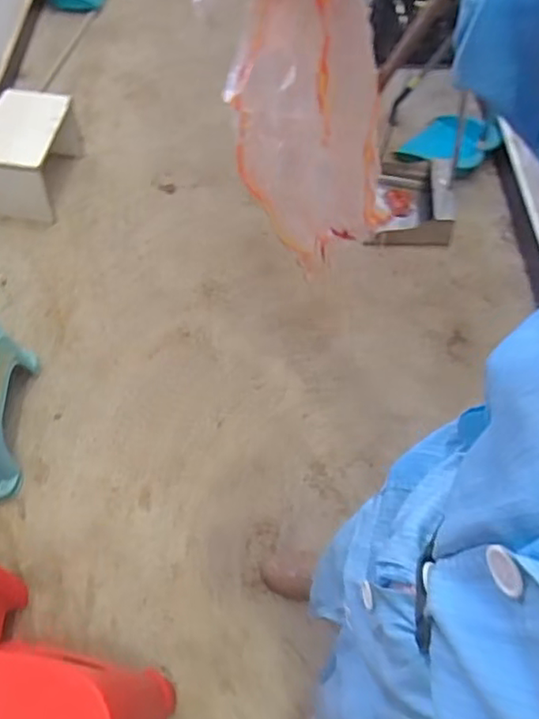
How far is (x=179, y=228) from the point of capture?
177.5cm

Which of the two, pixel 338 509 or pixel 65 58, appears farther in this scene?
pixel 65 58

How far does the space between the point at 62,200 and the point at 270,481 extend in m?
1.016

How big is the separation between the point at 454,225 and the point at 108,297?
3.194 ft

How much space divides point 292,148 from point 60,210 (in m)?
1.166

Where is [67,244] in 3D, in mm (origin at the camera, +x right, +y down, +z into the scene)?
(-565, -320, 1660)

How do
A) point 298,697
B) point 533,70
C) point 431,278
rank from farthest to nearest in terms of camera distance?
point 431,278
point 298,697
point 533,70

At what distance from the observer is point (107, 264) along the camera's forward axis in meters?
1.666

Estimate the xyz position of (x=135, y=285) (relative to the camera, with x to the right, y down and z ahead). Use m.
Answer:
(-0.364, -0.202, 1.634)

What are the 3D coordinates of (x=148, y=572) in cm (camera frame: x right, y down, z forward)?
(-24.7, 42.2, 127.1)

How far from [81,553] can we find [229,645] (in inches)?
13.58

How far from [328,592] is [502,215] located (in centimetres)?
142.6

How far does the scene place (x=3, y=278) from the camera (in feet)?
5.237

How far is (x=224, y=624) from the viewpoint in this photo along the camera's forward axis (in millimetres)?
1253

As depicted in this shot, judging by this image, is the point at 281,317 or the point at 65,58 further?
the point at 65,58

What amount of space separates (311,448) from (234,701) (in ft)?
1.690

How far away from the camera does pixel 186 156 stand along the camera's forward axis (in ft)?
6.398

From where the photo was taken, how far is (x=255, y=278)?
1.672 metres

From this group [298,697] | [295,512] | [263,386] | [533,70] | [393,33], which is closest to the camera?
[533,70]

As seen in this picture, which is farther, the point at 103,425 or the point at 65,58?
the point at 65,58

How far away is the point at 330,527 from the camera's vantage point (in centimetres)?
135.0

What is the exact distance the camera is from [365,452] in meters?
1.430

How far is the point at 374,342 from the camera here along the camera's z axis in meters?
1.623
